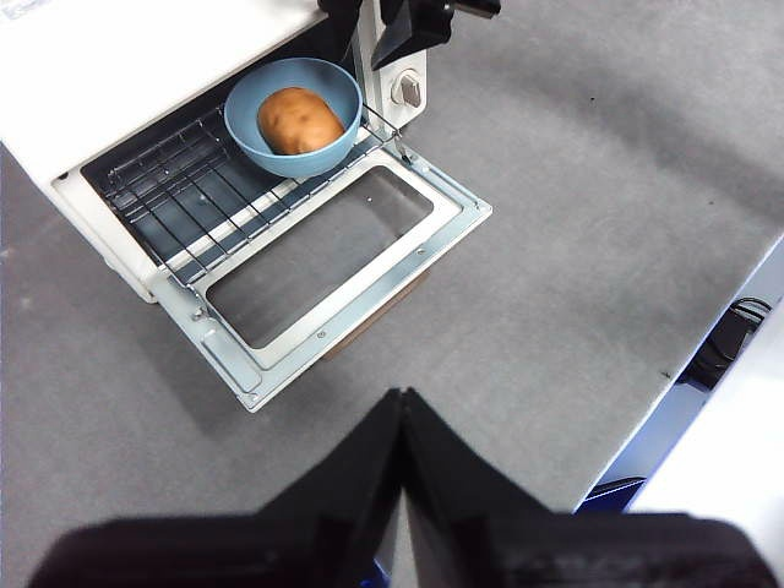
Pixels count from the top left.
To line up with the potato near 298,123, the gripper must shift left.
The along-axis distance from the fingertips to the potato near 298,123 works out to 40 cm.
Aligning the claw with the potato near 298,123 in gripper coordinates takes 9 cm left and 4 cm up.
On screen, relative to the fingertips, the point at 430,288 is higher.
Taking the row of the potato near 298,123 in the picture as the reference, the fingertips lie below it.
